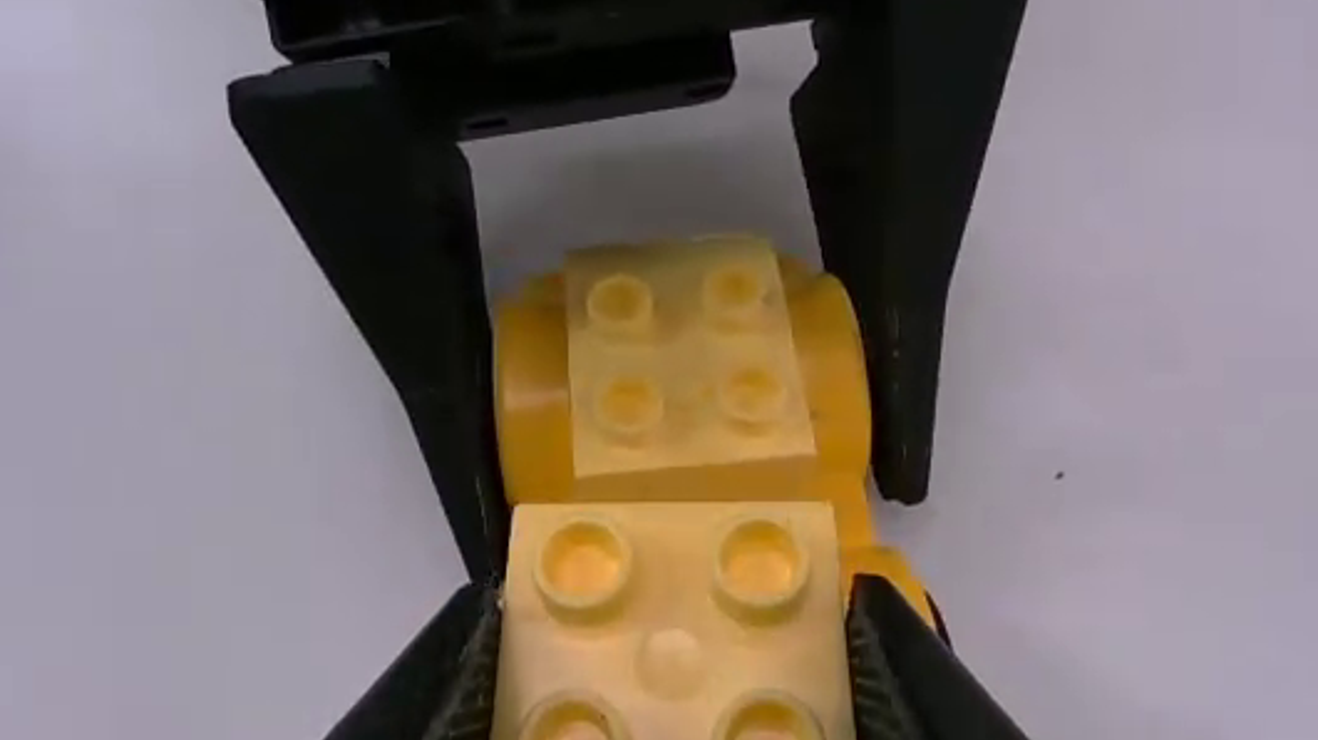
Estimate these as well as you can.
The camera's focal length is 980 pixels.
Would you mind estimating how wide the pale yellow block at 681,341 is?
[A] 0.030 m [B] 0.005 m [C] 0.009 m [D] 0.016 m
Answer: [A]
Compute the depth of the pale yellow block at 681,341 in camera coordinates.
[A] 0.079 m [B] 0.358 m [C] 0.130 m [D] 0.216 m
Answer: [C]
